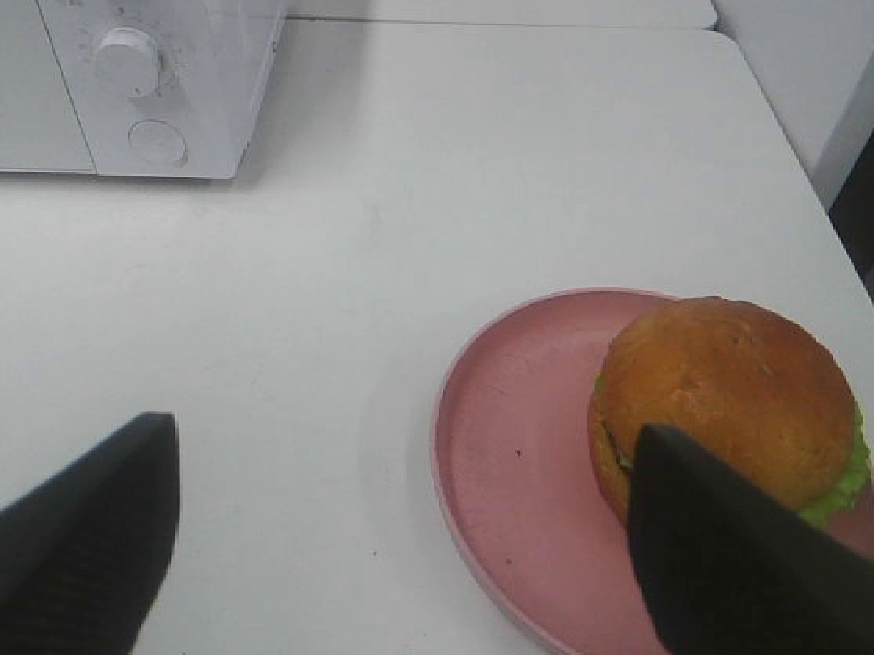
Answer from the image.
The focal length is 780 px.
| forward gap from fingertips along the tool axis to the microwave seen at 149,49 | 36 cm |
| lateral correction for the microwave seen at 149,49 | Left |
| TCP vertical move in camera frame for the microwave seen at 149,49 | Up |
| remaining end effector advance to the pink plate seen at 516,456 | 23 cm |
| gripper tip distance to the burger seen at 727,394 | 22 cm |
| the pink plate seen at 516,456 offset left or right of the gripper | 5 cm right |
